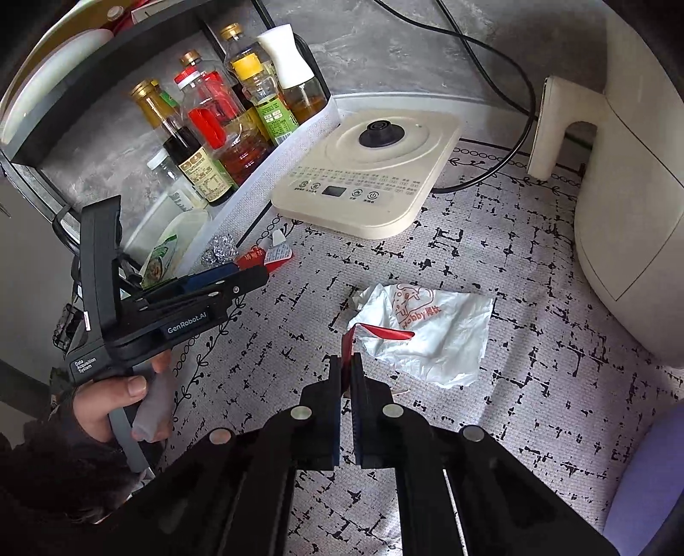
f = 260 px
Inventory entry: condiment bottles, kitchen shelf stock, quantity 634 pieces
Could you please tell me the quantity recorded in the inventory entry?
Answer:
634 pieces
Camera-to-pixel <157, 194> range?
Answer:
The distance from the camera to pixel <157, 194> is 0.369 meters.
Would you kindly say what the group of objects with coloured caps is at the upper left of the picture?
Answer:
They are bottles, some of which hold dark or reddish contents.
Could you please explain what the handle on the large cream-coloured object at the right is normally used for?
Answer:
It is normally used for gripping the object so that it can be lifted or moved.
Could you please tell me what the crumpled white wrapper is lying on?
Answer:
The crumpled white wrapper is lying on a white cloth with a black pattern.
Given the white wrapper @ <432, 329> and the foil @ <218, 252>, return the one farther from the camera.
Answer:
In this photo, of the white wrapper @ <432, 329> and the foil @ <218, 252>, the more distant one is the foil.
